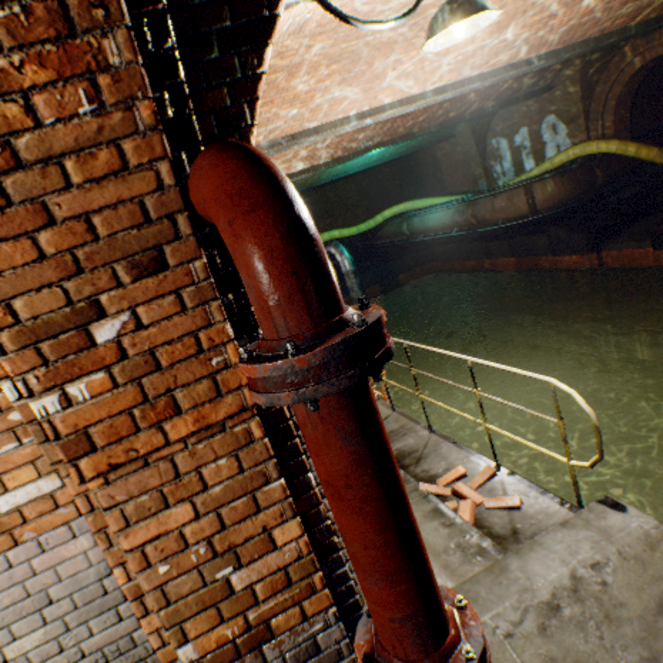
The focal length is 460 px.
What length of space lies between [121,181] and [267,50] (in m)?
1.05

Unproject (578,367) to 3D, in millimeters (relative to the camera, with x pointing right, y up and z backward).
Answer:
(8358, -1256, -16453)

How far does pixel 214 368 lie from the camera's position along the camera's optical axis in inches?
64.0

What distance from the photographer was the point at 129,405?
153 centimetres

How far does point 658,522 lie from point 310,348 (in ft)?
11.8

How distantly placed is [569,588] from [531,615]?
333 mm

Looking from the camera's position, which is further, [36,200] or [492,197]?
[492,197]

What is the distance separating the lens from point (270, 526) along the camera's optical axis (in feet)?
6.00

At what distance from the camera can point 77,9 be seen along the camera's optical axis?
94cm

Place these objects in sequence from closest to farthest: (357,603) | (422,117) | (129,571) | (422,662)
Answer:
(422,662) → (129,571) → (357,603) → (422,117)

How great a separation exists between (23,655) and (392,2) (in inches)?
231

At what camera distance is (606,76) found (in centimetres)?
1460

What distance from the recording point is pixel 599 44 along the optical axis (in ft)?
30.6

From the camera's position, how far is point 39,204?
1164 millimetres

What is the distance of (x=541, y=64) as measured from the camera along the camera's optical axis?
9015 millimetres

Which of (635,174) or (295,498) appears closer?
(295,498)

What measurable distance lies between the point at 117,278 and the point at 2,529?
1.60m

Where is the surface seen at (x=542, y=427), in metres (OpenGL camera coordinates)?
(6.55, -3.04, -14.95)

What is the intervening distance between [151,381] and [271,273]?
77 centimetres

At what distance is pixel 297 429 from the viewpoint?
2553 mm

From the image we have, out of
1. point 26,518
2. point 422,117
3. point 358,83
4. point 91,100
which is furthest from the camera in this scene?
point 422,117

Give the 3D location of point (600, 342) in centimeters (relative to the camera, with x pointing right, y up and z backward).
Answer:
(873, -41, -1581)
